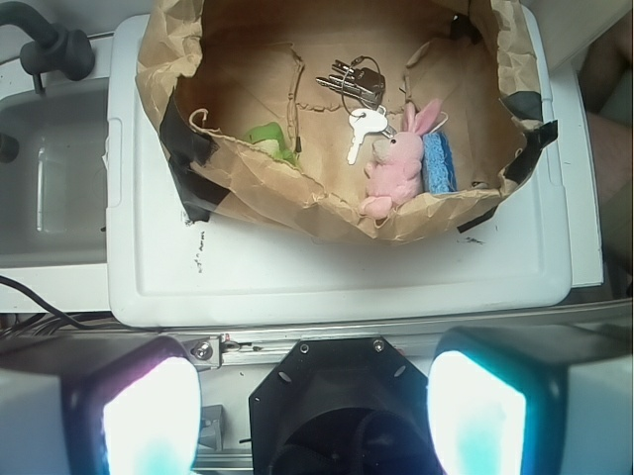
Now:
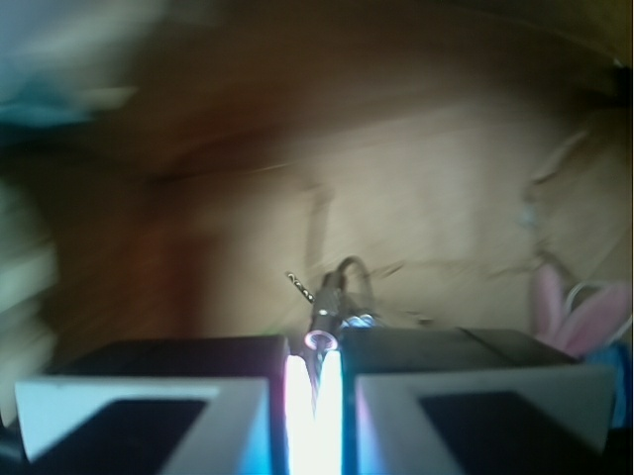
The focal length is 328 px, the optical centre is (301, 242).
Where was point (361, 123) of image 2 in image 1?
[325, 30]
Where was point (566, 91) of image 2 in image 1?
[426, 29]
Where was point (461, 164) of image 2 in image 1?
[373, 58]
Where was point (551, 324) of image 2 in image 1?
[409, 127]
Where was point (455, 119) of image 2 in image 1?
[372, 36]
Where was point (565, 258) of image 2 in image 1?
[419, 107]
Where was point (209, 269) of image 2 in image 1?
[227, 102]
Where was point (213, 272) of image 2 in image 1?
[230, 104]
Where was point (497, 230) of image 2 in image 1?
[388, 91]
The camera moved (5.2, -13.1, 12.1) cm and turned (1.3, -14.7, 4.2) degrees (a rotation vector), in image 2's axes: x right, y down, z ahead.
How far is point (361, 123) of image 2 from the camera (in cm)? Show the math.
In image 1: (325, 30)
Lens distortion: too large to triangulate
Depth ~ 15.7 cm
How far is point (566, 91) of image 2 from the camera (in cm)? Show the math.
In image 1: (426, 29)
Lens distortion: too large to triangulate
Depth ~ 13.2 cm
